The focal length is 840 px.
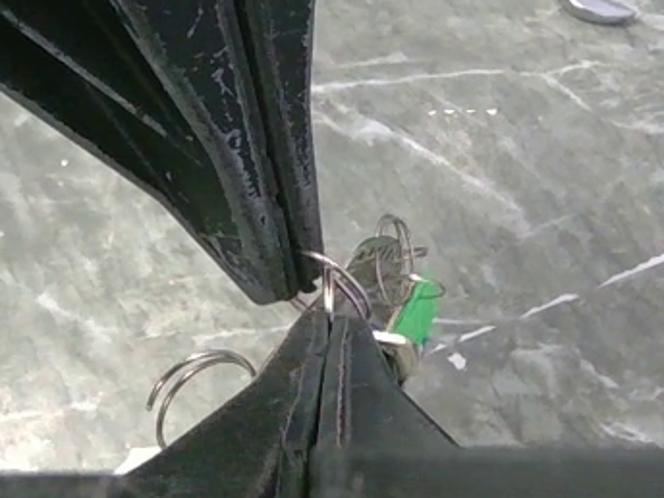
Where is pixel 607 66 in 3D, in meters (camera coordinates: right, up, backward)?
(0.142, 0.094, -0.422)

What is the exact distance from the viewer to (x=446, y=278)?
0.38 meters

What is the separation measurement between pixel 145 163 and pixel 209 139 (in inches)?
1.28

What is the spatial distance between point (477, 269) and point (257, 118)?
26.2 centimetres

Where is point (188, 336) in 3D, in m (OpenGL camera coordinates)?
(-0.063, -0.039, -0.374)

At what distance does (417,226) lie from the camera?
0.39m

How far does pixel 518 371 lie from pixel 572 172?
4.05 inches

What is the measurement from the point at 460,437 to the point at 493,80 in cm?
18.0

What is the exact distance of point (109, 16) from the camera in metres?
0.13

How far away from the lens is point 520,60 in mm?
424

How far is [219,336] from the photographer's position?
37.4 cm

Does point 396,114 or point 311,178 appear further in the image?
point 396,114

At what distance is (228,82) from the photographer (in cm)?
12.5

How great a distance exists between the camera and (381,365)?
11.6cm

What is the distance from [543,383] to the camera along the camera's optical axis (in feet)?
1.19

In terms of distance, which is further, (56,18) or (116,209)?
(116,209)

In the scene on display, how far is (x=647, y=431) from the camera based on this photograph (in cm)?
35.3

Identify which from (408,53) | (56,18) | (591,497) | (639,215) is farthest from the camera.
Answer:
(408,53)

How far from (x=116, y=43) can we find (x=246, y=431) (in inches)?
2.89

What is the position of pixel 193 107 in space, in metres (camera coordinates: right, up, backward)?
(-0.020, 0.021, -0.124)

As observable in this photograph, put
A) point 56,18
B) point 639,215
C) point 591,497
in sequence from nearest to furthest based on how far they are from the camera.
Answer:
point 591,497, point 56,18, point 639,215

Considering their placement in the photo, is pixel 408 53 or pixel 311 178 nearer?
pixel 311 178

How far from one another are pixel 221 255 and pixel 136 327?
0.754 ft
